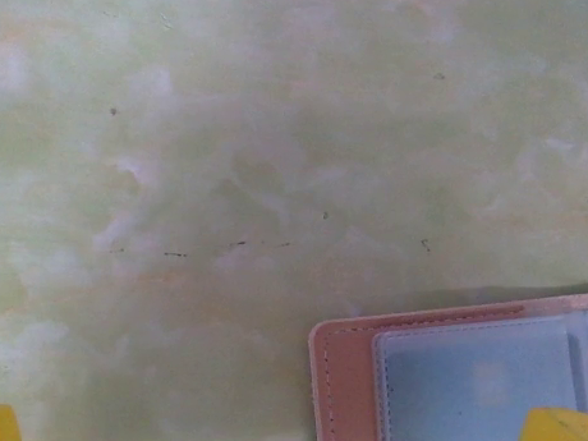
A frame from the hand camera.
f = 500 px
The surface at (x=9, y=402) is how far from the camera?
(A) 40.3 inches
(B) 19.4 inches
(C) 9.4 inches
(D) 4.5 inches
D
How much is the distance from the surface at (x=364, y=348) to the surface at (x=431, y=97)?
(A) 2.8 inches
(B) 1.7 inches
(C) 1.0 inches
A
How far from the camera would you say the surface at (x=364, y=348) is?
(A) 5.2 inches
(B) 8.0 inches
A
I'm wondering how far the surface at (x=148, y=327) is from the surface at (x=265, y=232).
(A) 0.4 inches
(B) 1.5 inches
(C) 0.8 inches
B
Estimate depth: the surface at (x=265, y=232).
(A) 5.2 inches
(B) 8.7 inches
A
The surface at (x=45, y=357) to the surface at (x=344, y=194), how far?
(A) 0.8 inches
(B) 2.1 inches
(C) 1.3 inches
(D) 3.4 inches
D
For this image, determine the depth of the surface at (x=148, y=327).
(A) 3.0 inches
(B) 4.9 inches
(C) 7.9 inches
B
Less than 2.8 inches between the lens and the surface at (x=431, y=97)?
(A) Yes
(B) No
B
